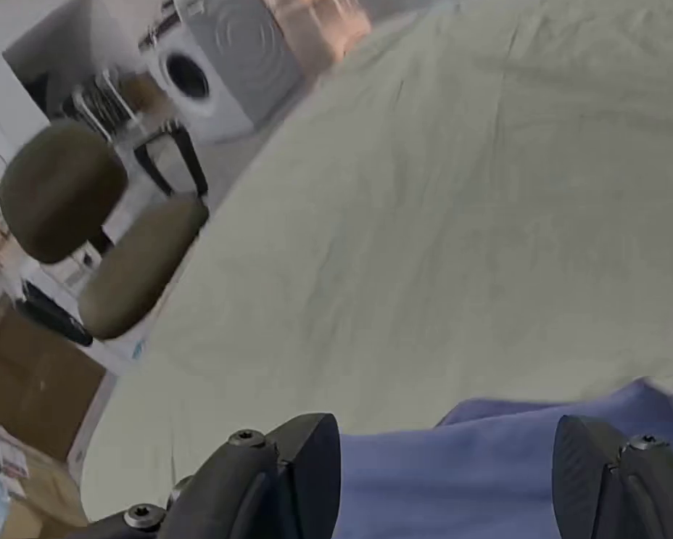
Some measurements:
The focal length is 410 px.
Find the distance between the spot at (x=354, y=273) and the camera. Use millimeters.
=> around 432 mm
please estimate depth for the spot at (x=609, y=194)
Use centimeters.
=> around 29.9 cm
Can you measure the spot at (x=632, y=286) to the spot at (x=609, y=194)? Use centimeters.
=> around 10.1 cm
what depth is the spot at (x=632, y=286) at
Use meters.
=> around 0.242 m
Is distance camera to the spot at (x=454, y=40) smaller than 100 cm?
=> yes
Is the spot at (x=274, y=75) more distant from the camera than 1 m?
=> yes
